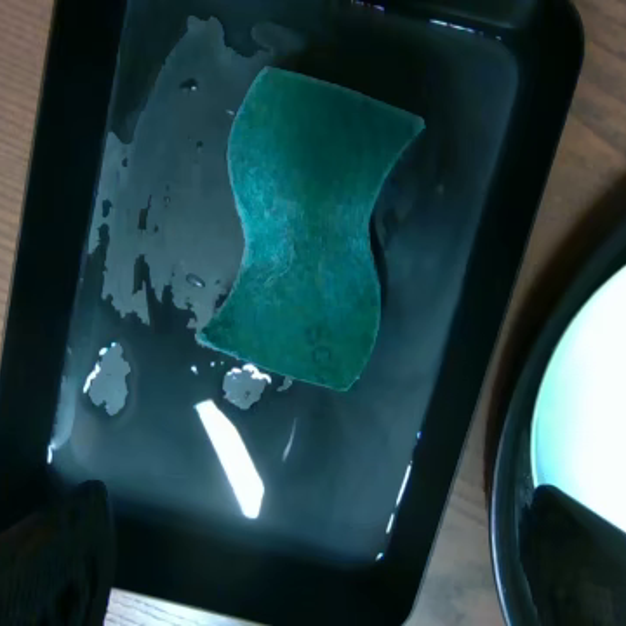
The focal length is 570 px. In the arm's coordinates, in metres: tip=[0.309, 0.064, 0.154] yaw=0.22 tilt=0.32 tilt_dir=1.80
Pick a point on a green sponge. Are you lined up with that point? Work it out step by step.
Green sponge: at (320, 139)
Spot straight below the gripper: (318, 350)
Gap right in the picture ≈ 0.001 m
Gap up in the picture ≈ 0.082 m
Picture right, in the arm's axes = (cos(yaw), sin(yaw)) = (cos(0.22), sin(0.22)) = (0.976, 0.218)
Picture up, in the arm's axes = (-sin(yaw), cos(yaw)) = (-0.218, 0.976)
Move = gap right × picture right + gap up × picture up = 0.001 × (0.976, 0.218) + 0.082 × (-0.218, 0.976) = (-0.017, 0.080) m
Target = tip + move = (0.309, 0.064) + (-0.017, 0.080) = (0.292, 0.144) m
Distance to move = √((-0.017)² + 0.080²) = 0.082 m
Lined up (within 0.02 m)? 0.082 ≥ 0.02, so no
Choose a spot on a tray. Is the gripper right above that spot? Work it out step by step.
Tray: at (282, 536)
Spot straight below the gripper: (318, 350)
Gap right in the picture ≈ -0.017 m
Gap up in the picture ≈ -0.099 m
Picture right, in the arm's axes = (cos(yaw), sin(yaw)) = (cos(0.22), sin(0.22)) = (0.976, 0.218)
Picture up, in the arm's axes = (-sin(yaw), cos(yaw)) = (-0.218, 0.976)
Move = gap right × picture right + gap up × picture up = -0.017 × (0.976, 0.218) + (-0.099) × (-0.218, 0.976) = (0.005, -0.100) m
Target = tip + move = (0.309, 0.064) + (0.005, -0.100) = (0.314, -0.036) m
Distance to move = √(0.005² + (-0.100)²) = 0.100 m
Lined up (within 0.02 m)? 0.100 ≥ 0.02, so no
